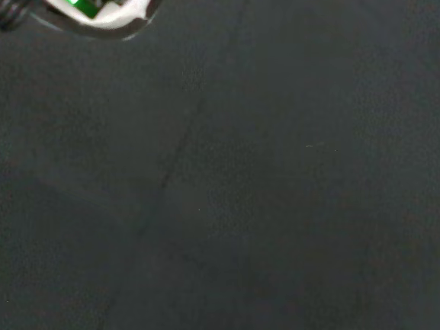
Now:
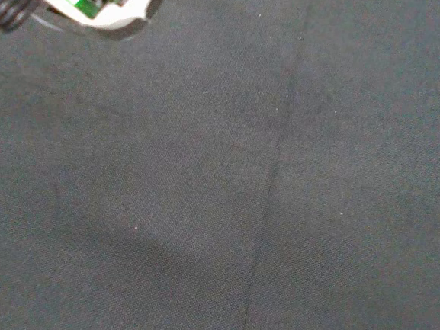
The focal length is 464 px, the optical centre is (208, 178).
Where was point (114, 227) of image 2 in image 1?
[67, 183]
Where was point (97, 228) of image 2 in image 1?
[56, 181]
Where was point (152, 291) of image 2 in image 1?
[83, 227]
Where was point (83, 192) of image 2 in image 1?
[51, 156]
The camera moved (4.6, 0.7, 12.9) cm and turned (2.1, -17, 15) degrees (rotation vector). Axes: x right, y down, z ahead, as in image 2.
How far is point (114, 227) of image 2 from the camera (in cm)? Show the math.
In image 1: (67, 183)
Lens distortion: small
With the camera's turn undone = (67, 183) rotated by (-2.1, 17, -15) degrees = (215, 217)
Shift in x = 215 - 114 = 101 px
Pixels from centre = 215 - 208 = 7 px
Depth = (focal length * move right - pixels from centre * move ahead) / shift = (464 * 4.6 - 7 * 12.9) / 101 = (2134.4 - 90.3) / 101 = 2044.1 / 101 = 20.2 cm
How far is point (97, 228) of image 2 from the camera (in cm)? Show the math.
In image 1: (56, 181)
Lens distortion: small
With the camera's turn undone = (56, 181) rotated by (-2.1, 17, -15) degrees = (205, 217)
Shift in x = 205 - 97 = 108 px
Pixels from centre = 205 - 208 = -3 px
Depth = (focal length * move right - pixels from centre * move ahead) / shift = (464 * 4.6 - (-3) * 12.9) / 108 = (2134.4 - (-38.7)) / 108 = 2173.1 / 108 = 20.1 cm
